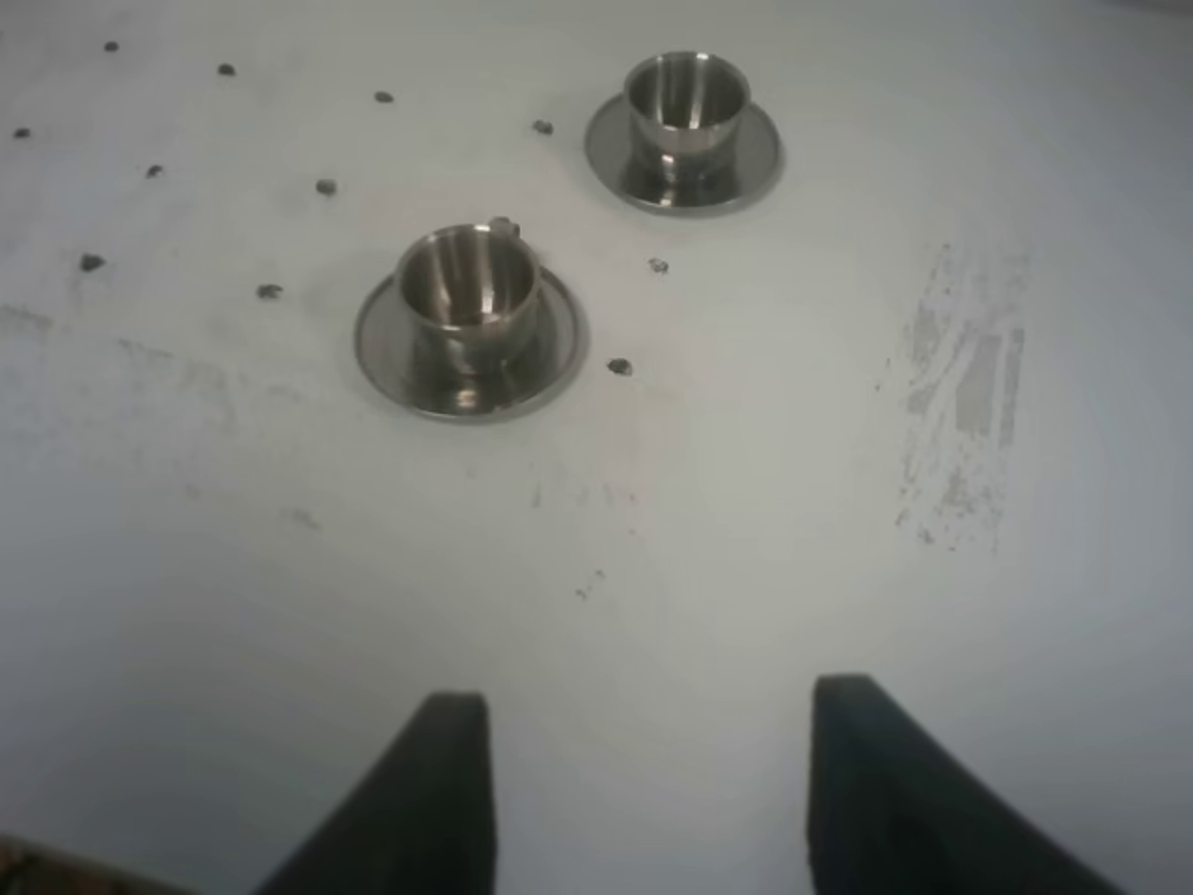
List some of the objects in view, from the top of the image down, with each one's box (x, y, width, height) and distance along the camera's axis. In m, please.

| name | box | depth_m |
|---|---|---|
| stainless steel cup | [624, 52, 127, 131] | 0.545 |
| stainless steel saucer | [585, 95, 198, 119] | 0.550 |
| stainless steel cup | [395, 218, 147, 159] | 0.480 |
| stainless steel saucer | [354, 268, 233, 152] | 0.471 |

